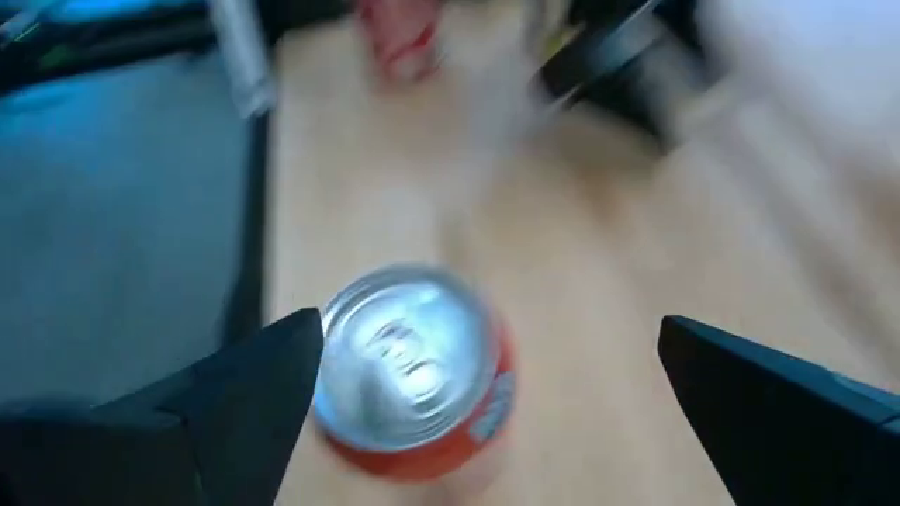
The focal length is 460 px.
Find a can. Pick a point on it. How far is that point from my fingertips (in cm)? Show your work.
Where the fingertips would meet: pixel (502, 330), depth: about 10.9 cm
Can: pixel (414, 395), depth: about 12.1 cm
Ahead = object depth - fingertip depth = 12.1 - 10.9 = 1.2 cm
Right of the fingertips: about -2.2 cm
Down from the fingertips: about 1.9 cm
Straight-line distance = sqrt(ahead^2 + right^2 + down^2) = sqrt(1.2^2 + (-2.2)^2 + 1.9^2) = 3.1 cm
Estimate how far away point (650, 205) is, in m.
0.291
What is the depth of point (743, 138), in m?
0.313
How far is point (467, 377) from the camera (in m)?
0.122
